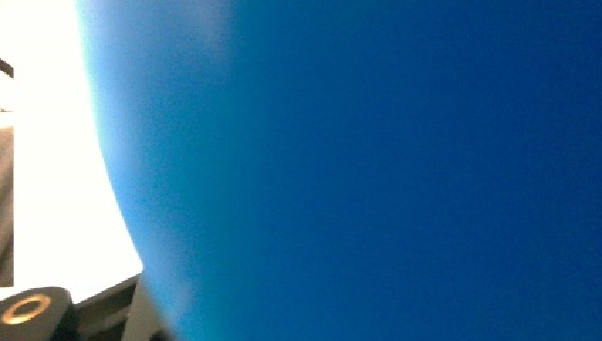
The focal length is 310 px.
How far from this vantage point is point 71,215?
0.177m

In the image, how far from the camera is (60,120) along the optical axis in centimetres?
21.9

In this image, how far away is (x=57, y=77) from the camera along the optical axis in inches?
9.66

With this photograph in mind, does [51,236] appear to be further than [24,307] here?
Yes

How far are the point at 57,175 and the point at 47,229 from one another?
3.8cm

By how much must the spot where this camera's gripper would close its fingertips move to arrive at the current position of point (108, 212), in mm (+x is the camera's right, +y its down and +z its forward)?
(-121, 18, 66)

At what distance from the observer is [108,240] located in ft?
0.555

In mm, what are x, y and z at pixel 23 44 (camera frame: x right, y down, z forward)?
(-242, -109, 268)

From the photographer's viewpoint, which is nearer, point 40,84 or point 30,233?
point 30,233

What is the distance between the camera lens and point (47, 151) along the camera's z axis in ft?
0.668

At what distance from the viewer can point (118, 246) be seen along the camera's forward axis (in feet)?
0.548

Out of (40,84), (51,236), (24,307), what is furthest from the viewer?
(40,84)

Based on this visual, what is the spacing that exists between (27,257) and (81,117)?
0.341 feet

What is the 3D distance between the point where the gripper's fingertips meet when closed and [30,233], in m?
0.172

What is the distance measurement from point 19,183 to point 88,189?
0.044 m

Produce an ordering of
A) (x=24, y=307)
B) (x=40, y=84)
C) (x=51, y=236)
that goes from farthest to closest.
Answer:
(x=40, y=84), (x=51, y=236), (x=24, y=307)

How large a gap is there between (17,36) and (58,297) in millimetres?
330

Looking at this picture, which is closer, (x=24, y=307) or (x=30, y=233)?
(x=24, y=307)

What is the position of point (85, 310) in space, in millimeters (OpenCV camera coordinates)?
(-45, 30, 64)

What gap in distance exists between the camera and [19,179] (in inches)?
7.50

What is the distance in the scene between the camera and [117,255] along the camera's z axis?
0.539 ft

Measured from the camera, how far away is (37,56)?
0.260m

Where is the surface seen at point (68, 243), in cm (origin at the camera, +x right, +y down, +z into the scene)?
(-12.7, 4.0, 16.8)

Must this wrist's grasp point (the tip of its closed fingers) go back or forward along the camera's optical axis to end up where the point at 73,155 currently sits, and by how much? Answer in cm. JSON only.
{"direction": "forward", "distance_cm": 8.9}

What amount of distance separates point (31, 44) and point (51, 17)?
43 millimetres

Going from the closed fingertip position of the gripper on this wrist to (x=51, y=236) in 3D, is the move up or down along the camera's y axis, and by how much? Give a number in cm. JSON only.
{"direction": "down", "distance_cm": 3.0}
